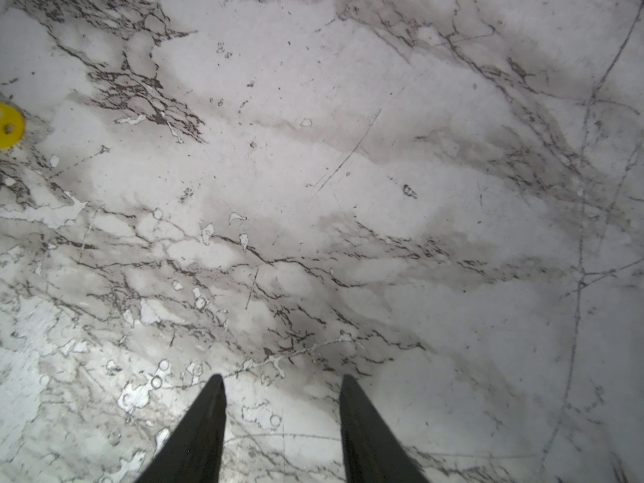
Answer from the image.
Estimate, in the real 3D scene, the distance from the spot at (138, 169) to the spot at (15, 309). No need to be exact. Answer: Roughly 0.09 metres in a straight line.
Work out how far the spot at (201, 128) is from the camera's viewpoint. No need to be exact. Answer: It's 0.14 metres away.
Which object lies further away from the lens, the spot at (15, 309) or the spot at (516, 366)? Answer: The spot at (516, 366) is further away.
